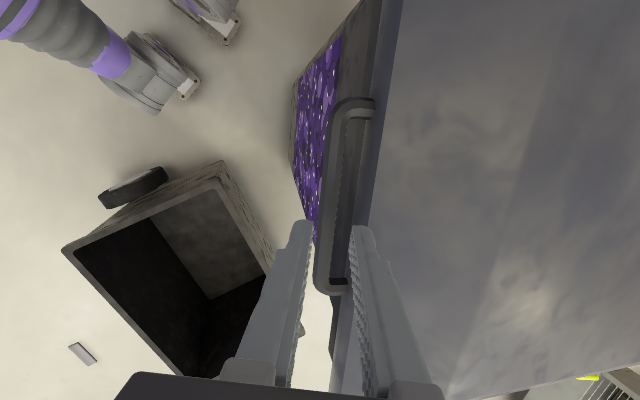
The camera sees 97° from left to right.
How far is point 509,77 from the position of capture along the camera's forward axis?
0.156m

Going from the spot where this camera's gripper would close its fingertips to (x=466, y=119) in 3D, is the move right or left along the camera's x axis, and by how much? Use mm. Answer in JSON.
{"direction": "right", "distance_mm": 79}

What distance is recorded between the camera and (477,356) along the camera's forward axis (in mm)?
216

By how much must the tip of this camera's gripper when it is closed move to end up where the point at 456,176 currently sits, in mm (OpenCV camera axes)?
(78, -35, 11)

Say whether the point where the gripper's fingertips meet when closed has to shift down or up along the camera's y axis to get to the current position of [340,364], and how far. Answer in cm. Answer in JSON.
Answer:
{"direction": "down", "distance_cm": 12.2}

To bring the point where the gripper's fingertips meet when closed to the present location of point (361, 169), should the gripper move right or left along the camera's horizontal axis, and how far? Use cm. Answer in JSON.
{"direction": "right", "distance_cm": 2.3}

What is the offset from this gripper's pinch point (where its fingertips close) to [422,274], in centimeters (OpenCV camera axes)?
(6.6, 3.2, 3.5)

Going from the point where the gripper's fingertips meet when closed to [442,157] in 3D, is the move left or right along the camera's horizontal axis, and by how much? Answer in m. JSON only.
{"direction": "right", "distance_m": 0.069}

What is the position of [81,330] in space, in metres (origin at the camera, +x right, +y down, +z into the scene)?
(-0.846, 0.463, 1.013)

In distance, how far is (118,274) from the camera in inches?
26.40

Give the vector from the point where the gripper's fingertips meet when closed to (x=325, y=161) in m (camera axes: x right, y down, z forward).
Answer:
(-0.003, -0.047, 0.027)

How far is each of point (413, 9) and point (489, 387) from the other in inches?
11.19

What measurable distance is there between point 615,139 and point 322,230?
193 millimetres

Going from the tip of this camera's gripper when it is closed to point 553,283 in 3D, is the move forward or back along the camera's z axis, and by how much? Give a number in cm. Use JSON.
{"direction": "forward", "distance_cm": 4.3}

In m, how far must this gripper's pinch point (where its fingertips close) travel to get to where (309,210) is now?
0.354

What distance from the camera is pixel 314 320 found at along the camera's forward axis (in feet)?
4.143

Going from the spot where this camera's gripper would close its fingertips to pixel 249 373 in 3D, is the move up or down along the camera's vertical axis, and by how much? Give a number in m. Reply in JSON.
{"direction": "down", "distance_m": 0.019}

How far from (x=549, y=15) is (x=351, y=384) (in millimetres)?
287

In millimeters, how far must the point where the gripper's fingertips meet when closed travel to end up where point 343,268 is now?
109

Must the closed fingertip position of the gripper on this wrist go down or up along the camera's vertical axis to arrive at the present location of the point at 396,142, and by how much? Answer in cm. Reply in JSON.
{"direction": "up", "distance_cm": 5.7}
